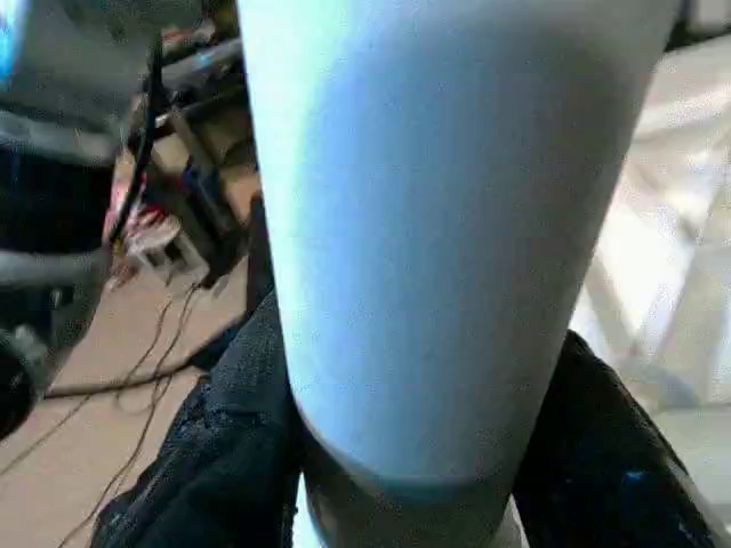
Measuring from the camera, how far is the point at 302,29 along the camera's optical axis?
0.040 metres

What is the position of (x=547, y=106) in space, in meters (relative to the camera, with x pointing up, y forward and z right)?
(0.016, 0.041, 0.017)

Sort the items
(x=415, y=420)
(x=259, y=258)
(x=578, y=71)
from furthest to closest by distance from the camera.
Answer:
1. (x=259, y=258)
2. (x=415, y=420)
3. (x=578, y=71)

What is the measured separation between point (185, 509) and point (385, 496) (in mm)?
30

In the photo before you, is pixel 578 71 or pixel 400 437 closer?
pixel 578 71

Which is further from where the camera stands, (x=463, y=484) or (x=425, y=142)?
(x=463, y=484)

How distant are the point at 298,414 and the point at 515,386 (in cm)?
3.2

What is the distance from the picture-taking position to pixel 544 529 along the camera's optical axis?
6.8cm

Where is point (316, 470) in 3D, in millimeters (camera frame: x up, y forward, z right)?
(-31, 73, -7)

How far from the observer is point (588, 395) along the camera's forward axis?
6.9cm

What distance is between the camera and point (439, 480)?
0.067 metres

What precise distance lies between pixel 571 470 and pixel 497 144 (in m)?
0.049

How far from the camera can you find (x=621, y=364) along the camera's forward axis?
25.3 centimetres

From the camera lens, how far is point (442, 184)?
44 mm

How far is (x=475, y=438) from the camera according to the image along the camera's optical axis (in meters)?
0.063

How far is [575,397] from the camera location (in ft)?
0.230

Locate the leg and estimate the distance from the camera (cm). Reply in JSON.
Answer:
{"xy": [458, 228], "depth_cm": 4.6}
